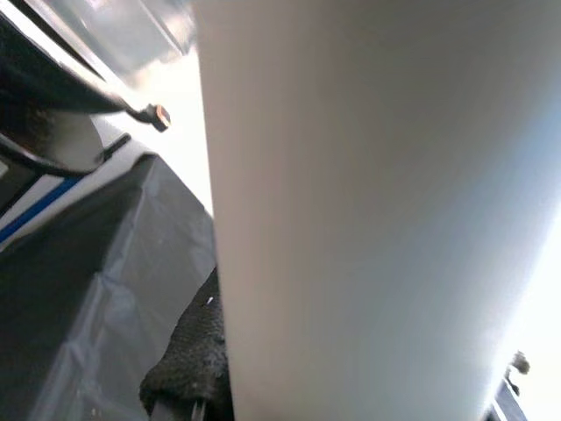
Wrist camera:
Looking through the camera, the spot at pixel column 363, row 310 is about 0.048 m away.
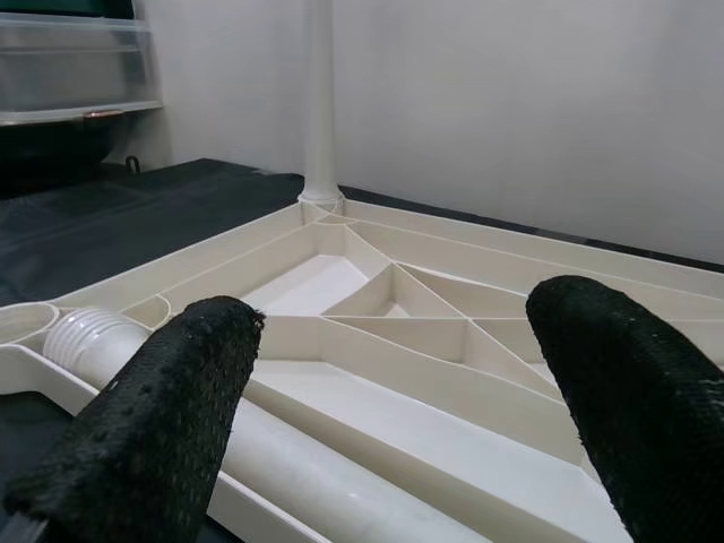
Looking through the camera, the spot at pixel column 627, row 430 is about 0.070 m away.
